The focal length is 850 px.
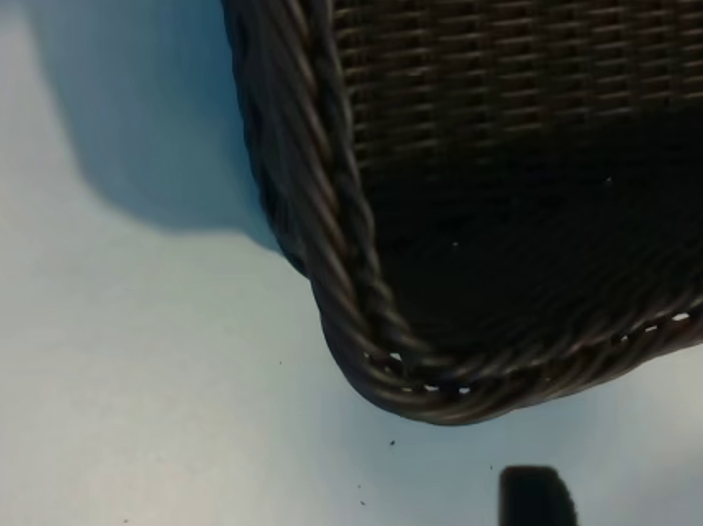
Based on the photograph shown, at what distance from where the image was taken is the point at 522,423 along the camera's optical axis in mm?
309

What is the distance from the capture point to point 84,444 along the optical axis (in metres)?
0.249

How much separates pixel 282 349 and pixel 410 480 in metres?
0.069

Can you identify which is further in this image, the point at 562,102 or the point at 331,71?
the point at 562,102

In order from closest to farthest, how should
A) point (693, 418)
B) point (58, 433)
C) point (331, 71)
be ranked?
1. point (331, 71)
2. point (58, 433)
3. point (693, 418)

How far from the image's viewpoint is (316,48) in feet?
0.597

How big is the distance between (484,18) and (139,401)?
0.528ft

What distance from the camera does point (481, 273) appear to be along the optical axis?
250mm

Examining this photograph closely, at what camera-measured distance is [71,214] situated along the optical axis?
0.237 metres

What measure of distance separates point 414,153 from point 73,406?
4.97 inches

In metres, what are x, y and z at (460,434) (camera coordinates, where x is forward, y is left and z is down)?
(0.303, -0.039, 0.061)

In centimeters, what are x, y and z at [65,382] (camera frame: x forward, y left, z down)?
(24.3, 8.0, 3.3)

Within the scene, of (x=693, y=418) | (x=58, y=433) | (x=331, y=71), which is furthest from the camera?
(x=693, y=418)

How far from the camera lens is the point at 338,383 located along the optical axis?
28.4 cm

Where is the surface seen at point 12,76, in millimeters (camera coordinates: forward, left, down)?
(225, 88, -49)

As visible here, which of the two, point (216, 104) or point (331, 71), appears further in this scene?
point (216, 104)

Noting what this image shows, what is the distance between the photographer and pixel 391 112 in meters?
0.265

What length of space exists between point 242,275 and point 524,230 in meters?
0.092

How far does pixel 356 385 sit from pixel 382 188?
0.296 feet

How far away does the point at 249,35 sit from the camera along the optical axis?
0.219m

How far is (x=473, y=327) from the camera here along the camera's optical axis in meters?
0.216

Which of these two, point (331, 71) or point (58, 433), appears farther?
point (58, 433)

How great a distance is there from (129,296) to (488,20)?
0.467 feet
